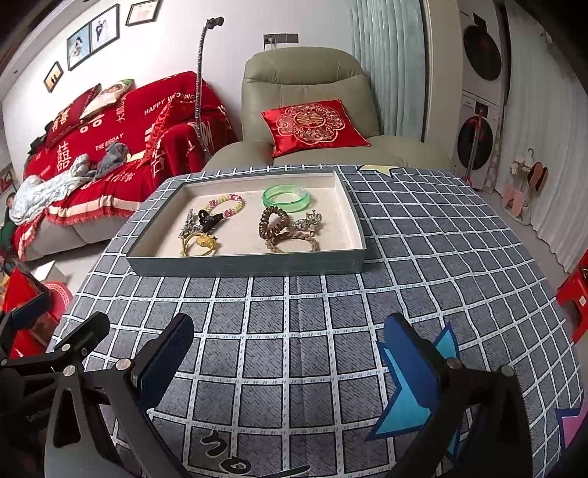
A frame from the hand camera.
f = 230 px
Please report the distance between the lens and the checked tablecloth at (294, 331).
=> Estimated at 19.5 cm.
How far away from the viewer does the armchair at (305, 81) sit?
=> I'd estimate 101.2 cm.
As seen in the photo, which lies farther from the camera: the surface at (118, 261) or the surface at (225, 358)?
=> It would be the surface at (118, 261).
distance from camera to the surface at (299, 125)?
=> 87.1 cm from the camera.
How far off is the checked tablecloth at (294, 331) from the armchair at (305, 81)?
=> My estimate is 131.4 cm.
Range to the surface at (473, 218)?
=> It's roughly 30.8 cm from the lens.
